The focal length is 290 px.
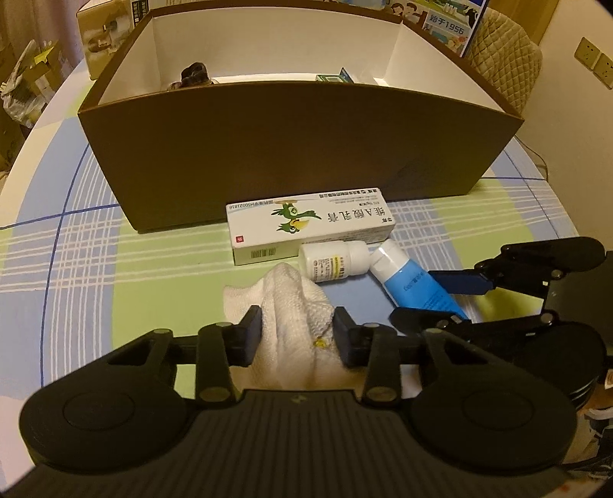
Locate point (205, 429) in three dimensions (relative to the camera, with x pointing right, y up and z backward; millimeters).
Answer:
(-19, -38, -47)

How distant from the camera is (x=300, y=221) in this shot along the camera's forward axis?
0.204 meters

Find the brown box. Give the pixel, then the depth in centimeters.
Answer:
(291,146), 17.2 centimeters

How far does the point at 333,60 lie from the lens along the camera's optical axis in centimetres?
35.0

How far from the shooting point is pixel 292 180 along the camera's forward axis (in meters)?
0.202

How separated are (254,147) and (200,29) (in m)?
0.245

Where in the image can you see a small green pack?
(333,77)

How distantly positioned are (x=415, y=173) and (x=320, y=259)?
0.118 meters

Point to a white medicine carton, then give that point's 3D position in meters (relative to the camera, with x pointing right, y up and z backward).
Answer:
(307, 226), at (0.005, 0.012, -0.203)

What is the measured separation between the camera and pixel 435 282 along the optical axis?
0.195 meters

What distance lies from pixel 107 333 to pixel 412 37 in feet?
1.546

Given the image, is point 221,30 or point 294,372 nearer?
point 294,372

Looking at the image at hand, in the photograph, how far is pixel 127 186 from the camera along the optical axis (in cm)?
16.2

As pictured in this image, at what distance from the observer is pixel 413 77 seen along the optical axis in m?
0.325

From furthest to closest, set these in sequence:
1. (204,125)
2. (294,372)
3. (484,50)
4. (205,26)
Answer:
(484,50) > (205,26) > (204,125) > (294,372)

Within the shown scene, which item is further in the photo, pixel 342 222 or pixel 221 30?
pixel 221 30

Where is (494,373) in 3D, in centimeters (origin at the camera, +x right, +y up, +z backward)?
(5.2, -3.5, -5.8)

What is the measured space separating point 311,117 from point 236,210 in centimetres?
8.6

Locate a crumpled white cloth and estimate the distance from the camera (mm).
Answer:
(295, 303), 138 mm

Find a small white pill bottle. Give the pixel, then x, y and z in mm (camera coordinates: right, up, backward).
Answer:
(333,262), at (23, -13, -191)

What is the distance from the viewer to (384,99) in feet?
0.499

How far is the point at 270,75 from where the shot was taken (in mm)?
347
